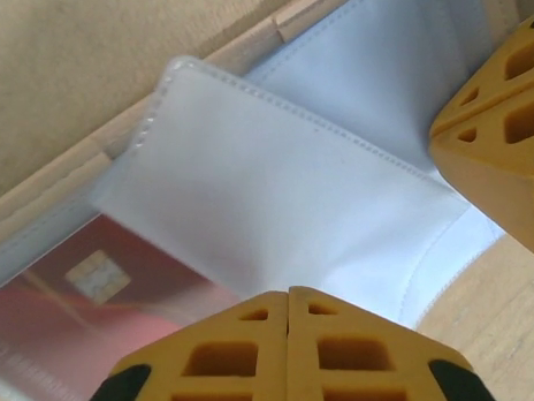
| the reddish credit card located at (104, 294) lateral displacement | Left: 4 centimeters. |
